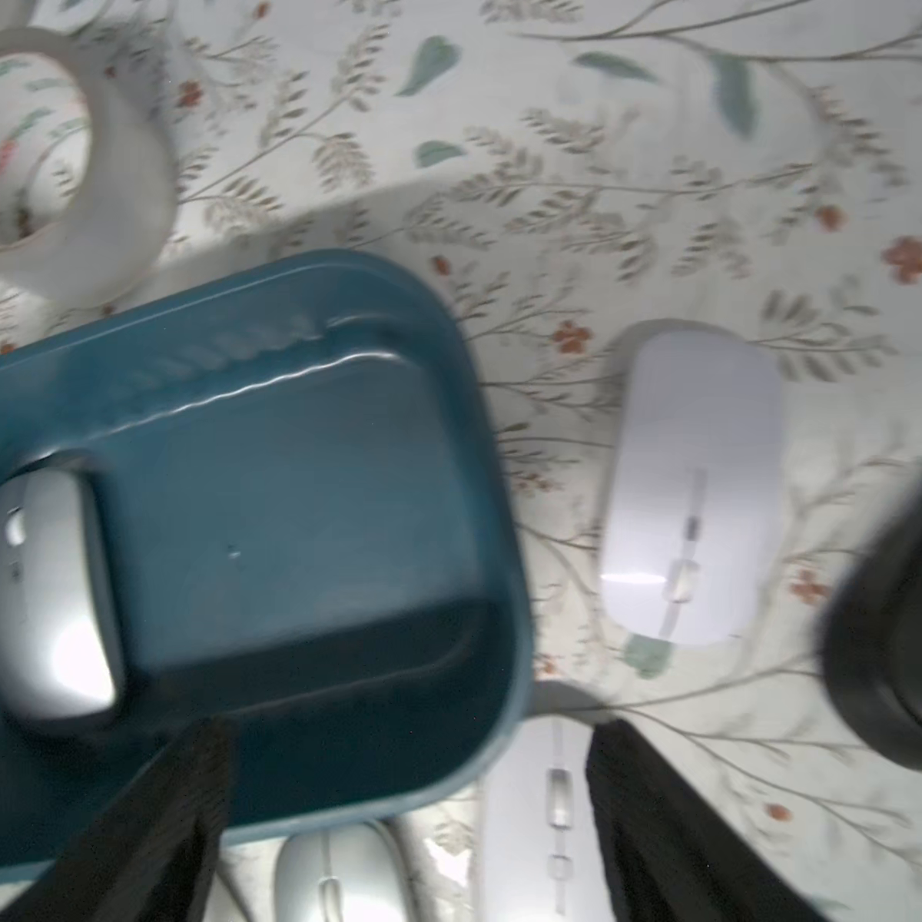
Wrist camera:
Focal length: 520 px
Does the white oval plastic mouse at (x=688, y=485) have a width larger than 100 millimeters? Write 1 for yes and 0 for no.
0
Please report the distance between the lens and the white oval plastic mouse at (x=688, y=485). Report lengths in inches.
7.4 inches
